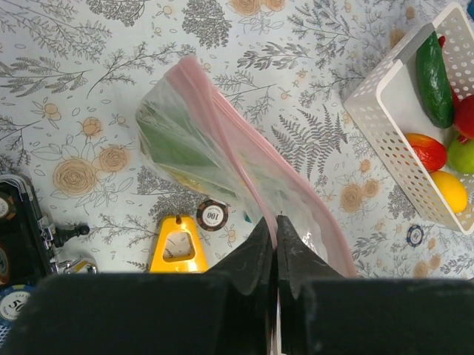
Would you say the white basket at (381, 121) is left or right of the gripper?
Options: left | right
right
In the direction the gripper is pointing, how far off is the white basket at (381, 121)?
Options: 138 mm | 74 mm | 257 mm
257 mm
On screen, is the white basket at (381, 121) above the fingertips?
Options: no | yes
yes
